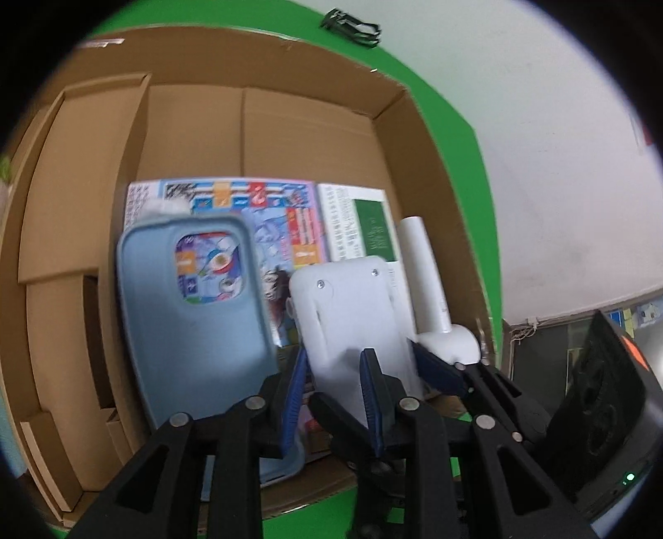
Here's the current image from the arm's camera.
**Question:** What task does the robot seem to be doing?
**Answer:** Packing or unpacking items in a cardboard box

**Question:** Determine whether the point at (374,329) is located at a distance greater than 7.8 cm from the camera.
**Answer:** Yes.

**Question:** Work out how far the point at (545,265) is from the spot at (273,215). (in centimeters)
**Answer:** Approx. 140.4 cm.

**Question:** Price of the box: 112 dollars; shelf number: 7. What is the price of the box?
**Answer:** 112 dollars

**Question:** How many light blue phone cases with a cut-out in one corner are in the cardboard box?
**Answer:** One

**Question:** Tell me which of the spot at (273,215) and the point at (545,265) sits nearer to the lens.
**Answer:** The spot at (273,215).

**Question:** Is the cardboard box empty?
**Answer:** No

